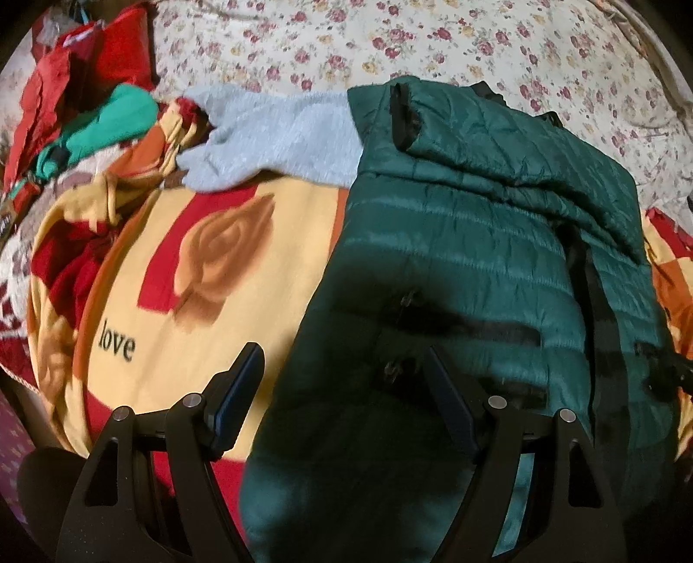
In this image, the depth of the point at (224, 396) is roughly 7 cm.
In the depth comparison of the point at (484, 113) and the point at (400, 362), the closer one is the point at (400, 362).
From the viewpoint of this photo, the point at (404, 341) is 14 cm away.
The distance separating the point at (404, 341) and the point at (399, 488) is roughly 8 cm.
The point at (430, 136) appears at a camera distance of 20 cm.
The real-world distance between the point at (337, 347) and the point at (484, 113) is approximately 29 cm.
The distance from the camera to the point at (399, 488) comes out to 10 cm.
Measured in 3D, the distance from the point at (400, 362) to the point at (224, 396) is 9 cm.
